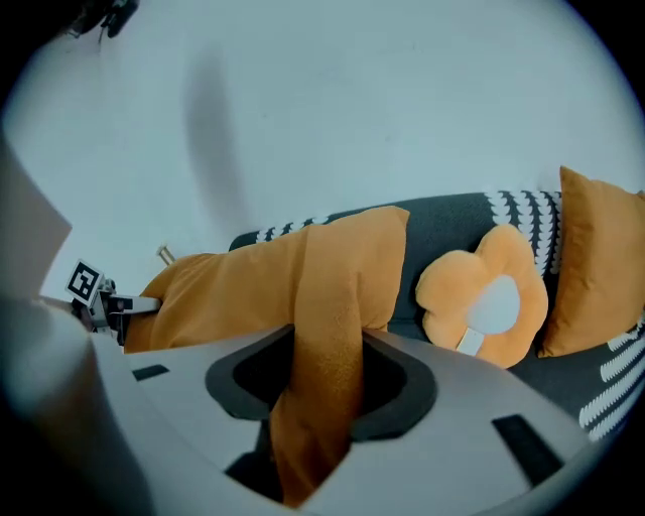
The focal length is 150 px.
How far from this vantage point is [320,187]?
0.329 metres

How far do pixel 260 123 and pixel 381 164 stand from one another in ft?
0.934

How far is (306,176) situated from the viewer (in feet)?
1.058

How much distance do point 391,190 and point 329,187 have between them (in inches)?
5.29

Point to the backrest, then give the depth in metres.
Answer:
(443,224), 0.235 metres

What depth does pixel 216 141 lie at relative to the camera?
0.316 m

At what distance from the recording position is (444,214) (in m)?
0.233

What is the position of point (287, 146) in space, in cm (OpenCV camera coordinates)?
(-8.0, -23.9, 29.1)

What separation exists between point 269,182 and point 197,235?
0.575 meters

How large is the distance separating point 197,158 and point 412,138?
1.989 ft

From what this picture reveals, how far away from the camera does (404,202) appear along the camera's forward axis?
10.76 inches

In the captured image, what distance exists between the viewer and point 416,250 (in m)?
0.271

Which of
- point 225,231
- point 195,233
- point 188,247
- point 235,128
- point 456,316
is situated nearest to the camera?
point 456,316

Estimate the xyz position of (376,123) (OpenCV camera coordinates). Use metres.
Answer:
(0.095, -0.239, 0.218)

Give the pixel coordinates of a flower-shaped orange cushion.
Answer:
(484, 293)

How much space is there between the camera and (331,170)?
0.299m

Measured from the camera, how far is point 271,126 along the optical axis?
0.269 m

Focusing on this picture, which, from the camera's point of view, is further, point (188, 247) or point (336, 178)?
point (188, 247)

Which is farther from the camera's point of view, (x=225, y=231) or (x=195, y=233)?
(x=195, y=233)
